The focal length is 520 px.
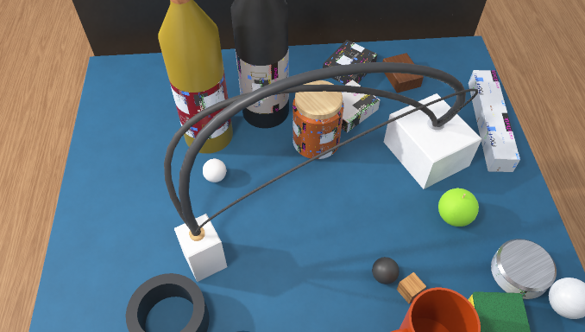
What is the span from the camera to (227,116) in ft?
2.018

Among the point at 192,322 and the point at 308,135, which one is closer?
the point at 192,322

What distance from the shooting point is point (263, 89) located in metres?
0.611

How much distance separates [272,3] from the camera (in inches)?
30.08

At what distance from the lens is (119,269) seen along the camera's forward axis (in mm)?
795

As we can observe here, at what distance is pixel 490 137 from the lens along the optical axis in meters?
0.899

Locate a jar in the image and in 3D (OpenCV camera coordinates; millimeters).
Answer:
(317, 121), at (39, -71, 835)

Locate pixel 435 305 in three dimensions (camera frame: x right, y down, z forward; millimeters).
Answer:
(193, 189, 707)

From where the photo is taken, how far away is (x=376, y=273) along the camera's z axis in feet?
2.495

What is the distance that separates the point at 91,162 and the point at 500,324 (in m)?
0.703

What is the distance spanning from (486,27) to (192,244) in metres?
2.028

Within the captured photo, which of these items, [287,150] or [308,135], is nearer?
[308,135]

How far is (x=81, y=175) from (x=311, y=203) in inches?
15.76

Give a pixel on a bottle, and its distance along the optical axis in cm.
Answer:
[261, 43], 79.8 cm

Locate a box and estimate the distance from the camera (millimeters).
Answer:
(493, 122), 919 millimeters

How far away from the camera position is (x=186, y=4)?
708mm

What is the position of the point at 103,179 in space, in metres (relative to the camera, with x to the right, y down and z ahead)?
(-0.325, 0.023, 0.893)

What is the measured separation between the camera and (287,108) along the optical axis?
3.157 feet

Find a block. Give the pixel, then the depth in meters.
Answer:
[403,79], 0.993 meters

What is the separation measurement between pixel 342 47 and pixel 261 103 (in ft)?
0.808
